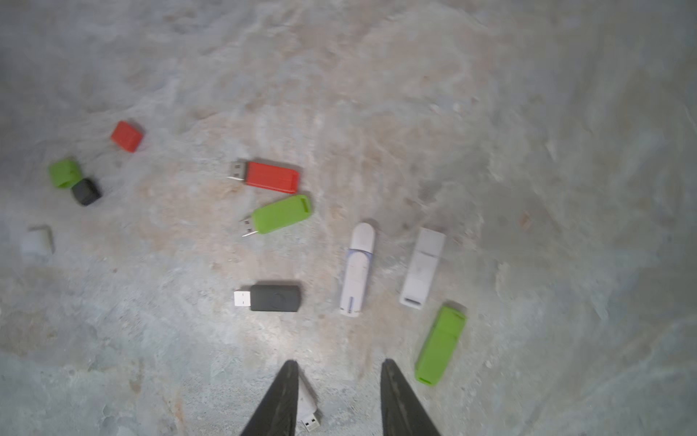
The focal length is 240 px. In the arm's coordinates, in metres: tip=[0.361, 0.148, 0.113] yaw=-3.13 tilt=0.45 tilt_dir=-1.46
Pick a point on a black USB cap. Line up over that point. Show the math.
Black USB cap: at (265, 297)
Where the gripper would land: (345, 298)
Gap right in the picture ≈ -0.064 m
Gap up in the picture ≈ 0.000 m
Picture right, in the arm's axes = (cos(yaw), sin(yaw)) = (cos(-3.13), sin(-3.13)) = (-1.000, -0.012)
Picture up, in the arm's axes = (-sin(yaw), cos(yaw)) = (0.012, -1.000)
Move = gap right × picture right + gap up × picture up = -0.064 × (-1.000, -0.012) + 0.000 × (0.012, -1.000) = (0.064, 0.001) m
Goal = tip + move = (0.361, 0.148) + (0.064, 0.001) = (0.425, 0.149) m
Length of the move = √(0.064² + 0.001²) = 0.064 m
Lined up to begin with (within 0.02 m)? 0.064 ≥ 0.02, so no
